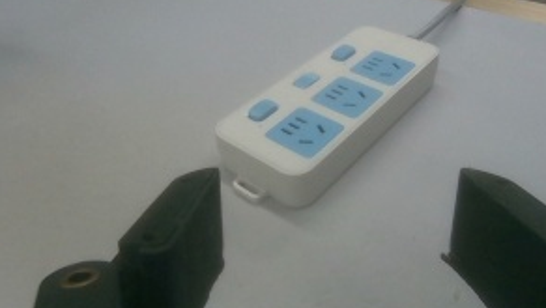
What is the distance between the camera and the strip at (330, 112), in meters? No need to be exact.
0.24 m
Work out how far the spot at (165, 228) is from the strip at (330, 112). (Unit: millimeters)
181 mm
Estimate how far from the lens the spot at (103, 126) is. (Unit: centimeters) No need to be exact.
30 cm
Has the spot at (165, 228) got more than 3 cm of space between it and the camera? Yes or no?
yes
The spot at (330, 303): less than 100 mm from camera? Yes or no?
no
